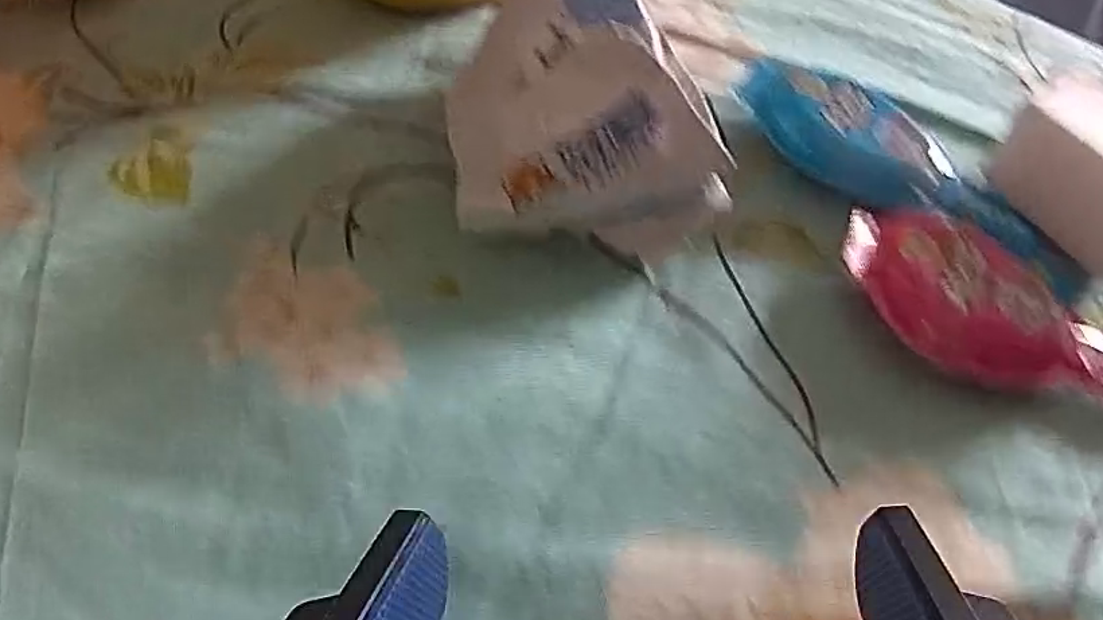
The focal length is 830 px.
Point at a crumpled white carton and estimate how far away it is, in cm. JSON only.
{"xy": [580, 131], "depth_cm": 15.9}
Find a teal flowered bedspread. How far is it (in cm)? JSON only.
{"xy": [12, 397], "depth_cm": 12.4}
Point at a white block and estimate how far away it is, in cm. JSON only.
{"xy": [1088, 168], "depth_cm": 18.9}
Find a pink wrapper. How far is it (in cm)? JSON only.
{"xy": [1008, 316], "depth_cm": 17.4}
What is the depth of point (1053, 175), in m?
0.20
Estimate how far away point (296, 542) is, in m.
0.12
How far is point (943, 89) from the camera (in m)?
0.25
